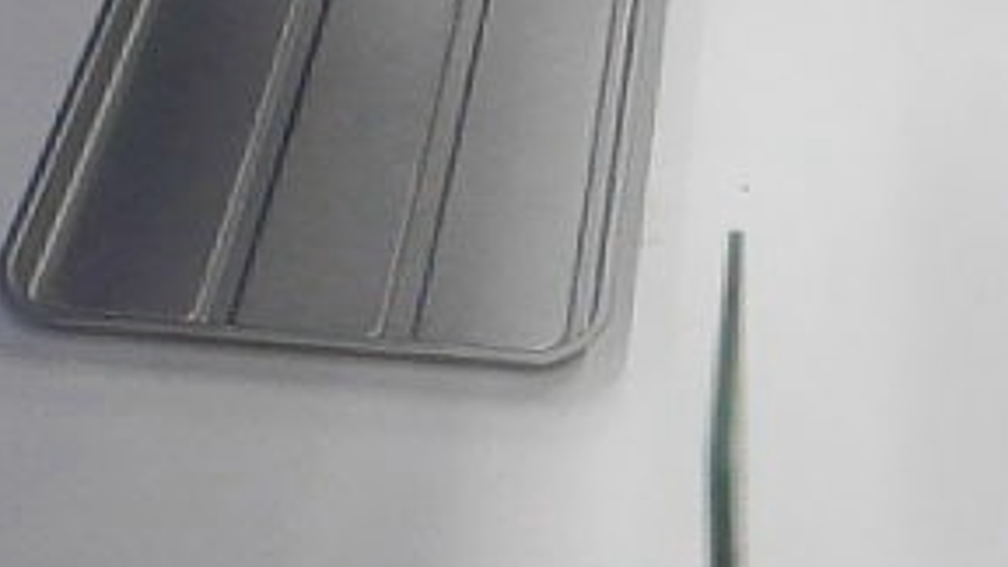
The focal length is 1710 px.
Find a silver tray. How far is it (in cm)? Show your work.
Location: (351, 127)
Opposite edges: (99, 23), (653, 79)
Size in the image = sqrt((653 - 99)**2 + (79 - 23)**2) = 557 px
True size ~ 15.0 cm
Depth = focal length * true size / size in the image = 1710 * 15.0 / 557 = 46.1 cm
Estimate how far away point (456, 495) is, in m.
0.393
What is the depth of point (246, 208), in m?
0.436
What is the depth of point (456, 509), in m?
0.391
